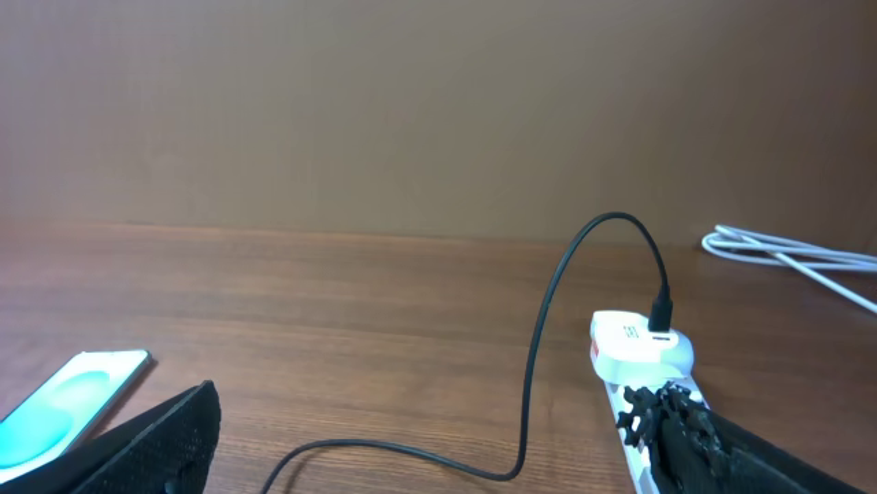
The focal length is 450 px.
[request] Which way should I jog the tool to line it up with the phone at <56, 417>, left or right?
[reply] Left.
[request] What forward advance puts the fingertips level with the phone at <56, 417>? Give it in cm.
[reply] 16.5 centimeters.
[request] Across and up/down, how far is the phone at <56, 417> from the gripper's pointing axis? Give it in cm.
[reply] Left by 27.5 centimeters, down by 17.5 centimeters.
